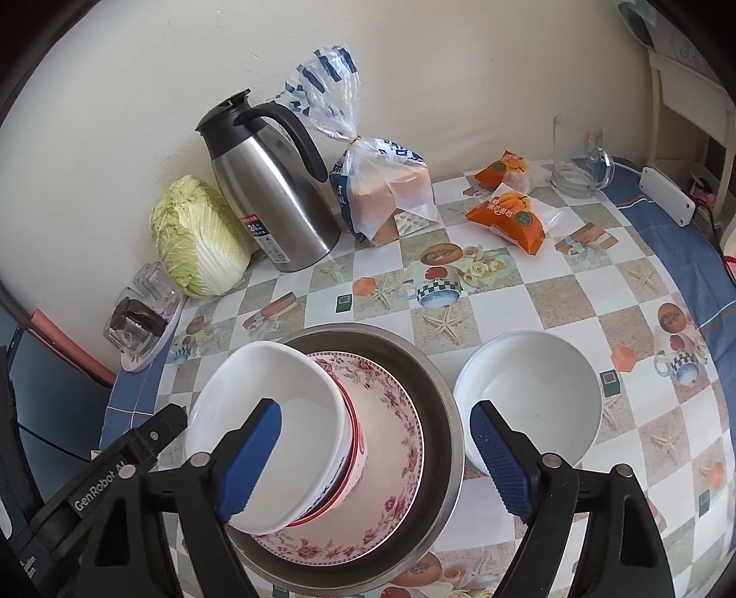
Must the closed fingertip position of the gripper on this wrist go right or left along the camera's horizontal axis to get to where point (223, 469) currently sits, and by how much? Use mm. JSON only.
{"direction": "left", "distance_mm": 45}

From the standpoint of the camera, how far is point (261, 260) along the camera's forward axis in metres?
0.480

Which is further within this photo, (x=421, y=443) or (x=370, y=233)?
(x=370, y=233)

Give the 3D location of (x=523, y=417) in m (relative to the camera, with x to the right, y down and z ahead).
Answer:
(0.124, 0.077, 0.200)

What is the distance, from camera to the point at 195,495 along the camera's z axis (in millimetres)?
54

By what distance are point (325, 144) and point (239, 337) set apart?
329mm

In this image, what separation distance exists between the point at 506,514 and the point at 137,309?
2.041 ft

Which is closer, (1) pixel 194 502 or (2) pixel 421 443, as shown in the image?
(1) pixel 194 502

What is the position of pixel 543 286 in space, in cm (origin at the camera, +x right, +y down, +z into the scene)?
(18.5, -4.1, 26.7)

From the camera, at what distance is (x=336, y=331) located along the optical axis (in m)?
0.255

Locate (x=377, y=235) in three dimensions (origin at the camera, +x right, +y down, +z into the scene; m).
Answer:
(0.006, -0.118, 0.361)

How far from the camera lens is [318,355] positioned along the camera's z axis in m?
0.249

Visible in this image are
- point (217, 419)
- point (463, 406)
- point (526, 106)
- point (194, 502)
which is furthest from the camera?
point (526, 106)

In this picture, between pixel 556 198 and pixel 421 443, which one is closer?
pixel 421 443

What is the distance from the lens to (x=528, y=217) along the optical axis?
0.913 ft

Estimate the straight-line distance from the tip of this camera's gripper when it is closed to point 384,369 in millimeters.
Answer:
88

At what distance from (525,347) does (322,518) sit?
20.9cm

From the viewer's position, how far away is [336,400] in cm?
13.6

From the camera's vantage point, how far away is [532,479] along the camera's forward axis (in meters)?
0.061

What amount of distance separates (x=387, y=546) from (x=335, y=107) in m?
0.406

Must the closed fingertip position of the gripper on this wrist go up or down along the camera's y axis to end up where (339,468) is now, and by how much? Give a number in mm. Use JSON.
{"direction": "down", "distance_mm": 36}

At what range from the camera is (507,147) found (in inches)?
15.24

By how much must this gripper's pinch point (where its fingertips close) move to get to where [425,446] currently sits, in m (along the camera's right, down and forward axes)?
(0.034, 0.046, 0.045)

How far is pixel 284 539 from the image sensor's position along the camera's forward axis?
0.548 ft

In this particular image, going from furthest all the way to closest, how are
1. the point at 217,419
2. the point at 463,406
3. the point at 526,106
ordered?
1. the point at 526,106
2. the point at 463,406
3. the point at 217,419

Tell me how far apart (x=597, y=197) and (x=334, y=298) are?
0.436 metres

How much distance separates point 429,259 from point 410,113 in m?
0.252
